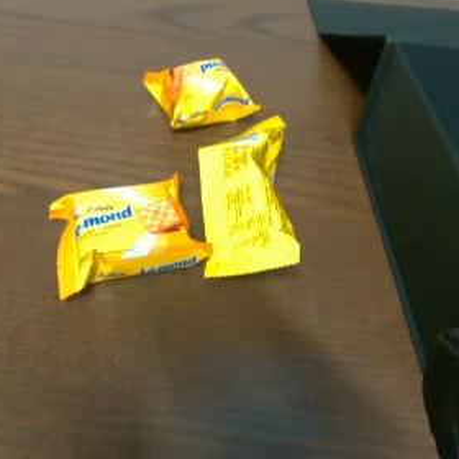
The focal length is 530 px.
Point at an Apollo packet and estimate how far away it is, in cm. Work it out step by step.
Pixel: (125, 238)
Opposite edges: (57, 249), (186, 215)
Span in the image = sqrt((186 - 57)**2 + (249 - 215)**2) = 133 px
Physical span ~ 7.1 cm
Distance = focal length * physical span / span in the image = 530 * 7.1 / 133 = 28.3 cm
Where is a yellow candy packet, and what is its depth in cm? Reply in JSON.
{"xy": [251, 238], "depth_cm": 27.9}
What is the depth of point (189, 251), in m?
0.28
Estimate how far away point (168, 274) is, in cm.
28.9
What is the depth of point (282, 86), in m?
0.43
